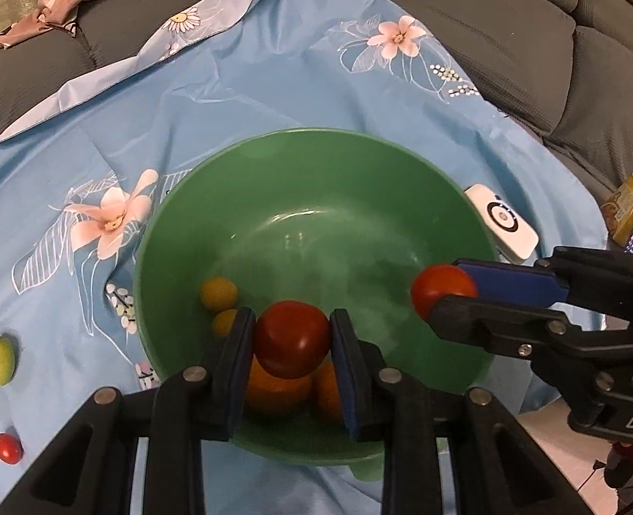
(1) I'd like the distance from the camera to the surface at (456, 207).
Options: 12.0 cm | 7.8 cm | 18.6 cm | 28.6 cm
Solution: 18.6 cm
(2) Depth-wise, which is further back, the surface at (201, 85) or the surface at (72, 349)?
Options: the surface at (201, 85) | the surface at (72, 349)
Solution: the surface at (201, 85)
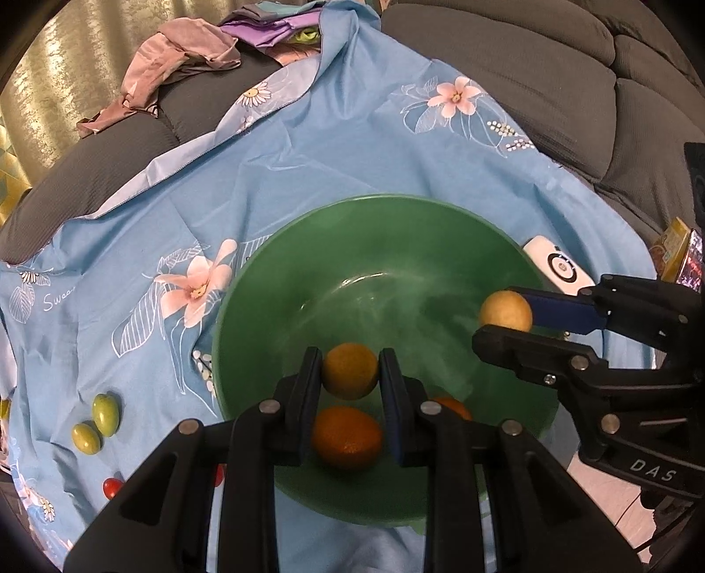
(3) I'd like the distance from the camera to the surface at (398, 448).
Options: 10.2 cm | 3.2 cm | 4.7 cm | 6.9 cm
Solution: 6.9 cm
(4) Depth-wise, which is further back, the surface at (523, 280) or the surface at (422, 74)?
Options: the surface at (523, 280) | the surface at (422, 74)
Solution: the surface at (422, 74)
